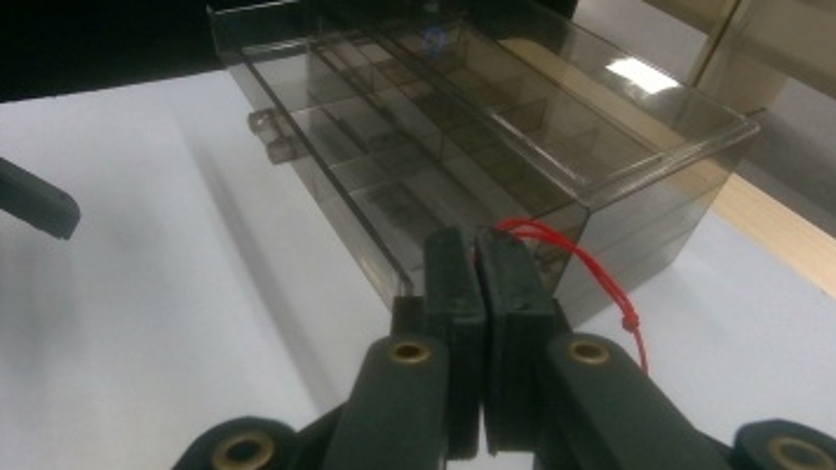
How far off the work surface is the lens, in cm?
It's 22.8 centimeters up.
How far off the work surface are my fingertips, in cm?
The tips are 14.4 centimeters up.
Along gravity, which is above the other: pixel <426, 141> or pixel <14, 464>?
It's pixel <426, 141>.
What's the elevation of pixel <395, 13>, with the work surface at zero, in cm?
It's 8.5 centimeters up.
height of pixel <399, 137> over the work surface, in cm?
It's 6.6 centimeters up.
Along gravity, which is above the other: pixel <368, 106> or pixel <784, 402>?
It's pixel <368, 106>.
